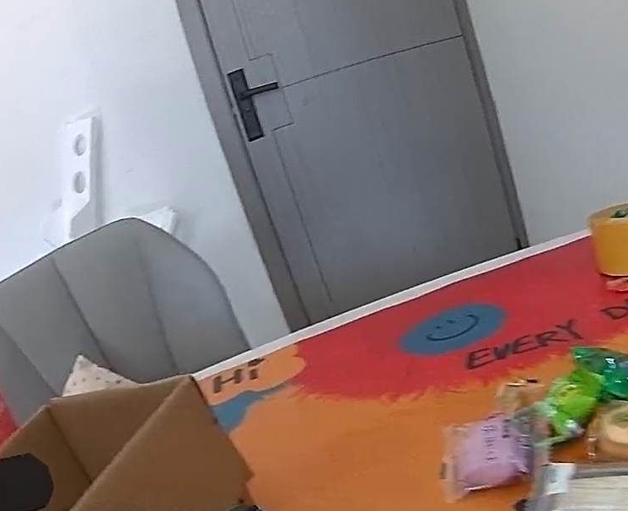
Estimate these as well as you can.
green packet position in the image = (587, 390)
